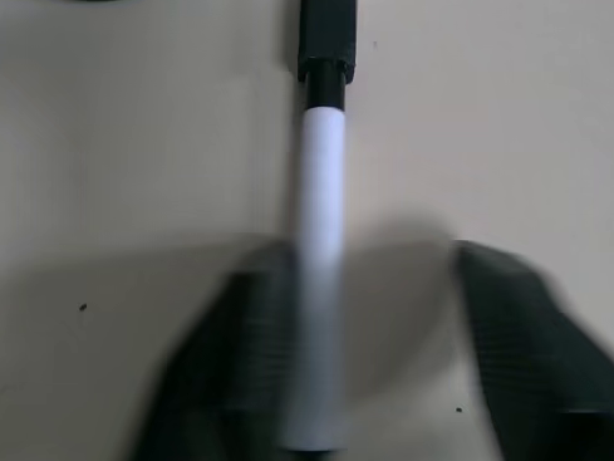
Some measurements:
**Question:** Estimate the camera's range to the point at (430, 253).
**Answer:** ~4.3 inches.

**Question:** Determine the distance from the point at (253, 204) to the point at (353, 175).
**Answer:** ~0.9 inches.

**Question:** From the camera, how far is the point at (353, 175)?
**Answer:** ~4.5 inches.

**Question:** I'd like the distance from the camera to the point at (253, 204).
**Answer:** ~4.5 inches.

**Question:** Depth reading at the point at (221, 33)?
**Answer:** ~4.9 inches.

